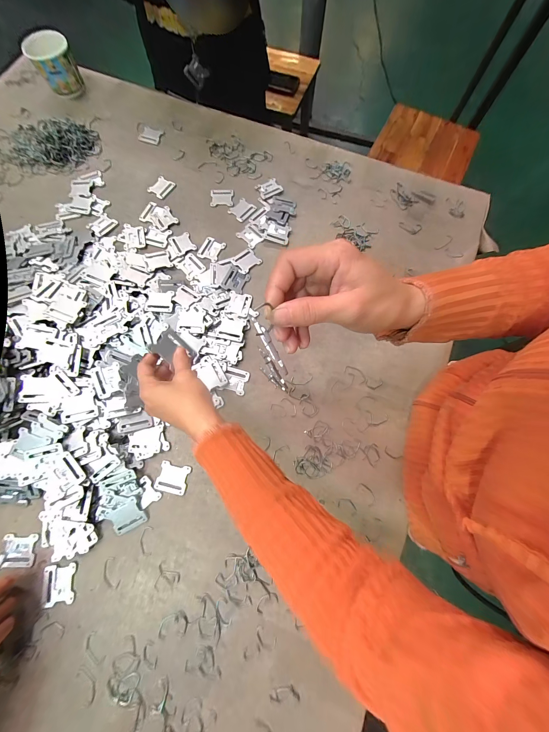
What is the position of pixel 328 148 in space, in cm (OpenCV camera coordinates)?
(12.9, -51.1, 62.4)

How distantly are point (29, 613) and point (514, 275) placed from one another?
73.0 centimetres

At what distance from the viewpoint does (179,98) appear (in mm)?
661

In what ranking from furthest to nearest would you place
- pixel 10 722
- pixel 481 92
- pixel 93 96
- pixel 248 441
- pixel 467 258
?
pixel 481 92
pixel 93 96
pixel 467 258
pixel 10 722
pixel 248 441

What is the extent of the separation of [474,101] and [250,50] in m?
1.400

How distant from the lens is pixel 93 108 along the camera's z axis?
66.6 centimetres

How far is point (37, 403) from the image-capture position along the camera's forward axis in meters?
0.417

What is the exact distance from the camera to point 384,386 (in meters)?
0.470

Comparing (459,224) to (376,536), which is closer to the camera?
(376,536)

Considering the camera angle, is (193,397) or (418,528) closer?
(193,397)

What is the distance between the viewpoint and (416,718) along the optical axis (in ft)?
0.452

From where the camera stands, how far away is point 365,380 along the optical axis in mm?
470

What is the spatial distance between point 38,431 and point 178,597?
12.58 inches

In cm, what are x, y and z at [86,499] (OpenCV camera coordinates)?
(-27.8, 19.9, 39.2)

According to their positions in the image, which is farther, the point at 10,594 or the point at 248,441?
the point at 10,594

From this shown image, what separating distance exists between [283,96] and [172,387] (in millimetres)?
1122

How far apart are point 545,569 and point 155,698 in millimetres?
502

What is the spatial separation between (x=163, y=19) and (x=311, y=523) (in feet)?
3.387

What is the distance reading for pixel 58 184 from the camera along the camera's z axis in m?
0.584

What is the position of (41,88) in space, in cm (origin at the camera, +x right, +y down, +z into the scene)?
(-57.3, -68.6, 66.1)

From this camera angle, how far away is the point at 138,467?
0.427 meters

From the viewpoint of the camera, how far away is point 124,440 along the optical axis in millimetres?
439

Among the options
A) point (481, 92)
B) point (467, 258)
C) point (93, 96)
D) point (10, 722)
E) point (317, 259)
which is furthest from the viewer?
point (481, 92)
